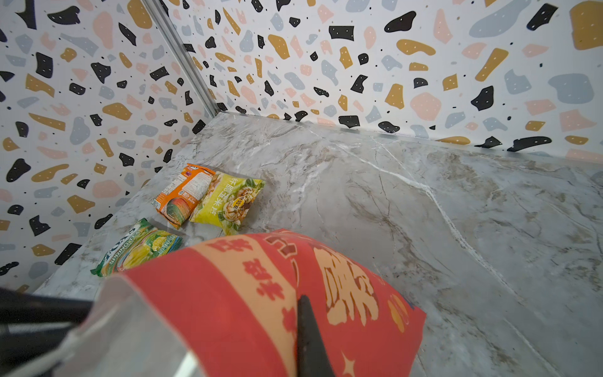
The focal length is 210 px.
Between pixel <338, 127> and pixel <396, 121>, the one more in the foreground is pixel <396, 121>.
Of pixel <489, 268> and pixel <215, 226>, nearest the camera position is pixel <489, 268>.
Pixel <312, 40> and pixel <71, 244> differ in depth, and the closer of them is pixel <312, 40>.
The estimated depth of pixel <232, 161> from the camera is 58.3 centimetres.
